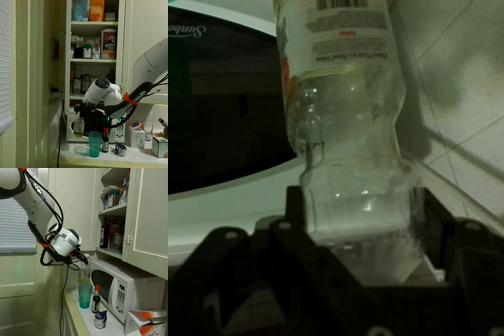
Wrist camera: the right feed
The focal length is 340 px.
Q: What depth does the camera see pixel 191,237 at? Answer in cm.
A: 21.9 cm
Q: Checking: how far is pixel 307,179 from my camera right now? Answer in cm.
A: 15.0 cm
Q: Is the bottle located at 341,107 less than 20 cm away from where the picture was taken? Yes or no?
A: yes
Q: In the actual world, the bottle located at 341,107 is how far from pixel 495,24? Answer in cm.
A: 21.5 cm
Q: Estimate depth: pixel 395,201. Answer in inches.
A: 5.8 in
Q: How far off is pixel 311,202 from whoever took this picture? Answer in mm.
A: 145 mm
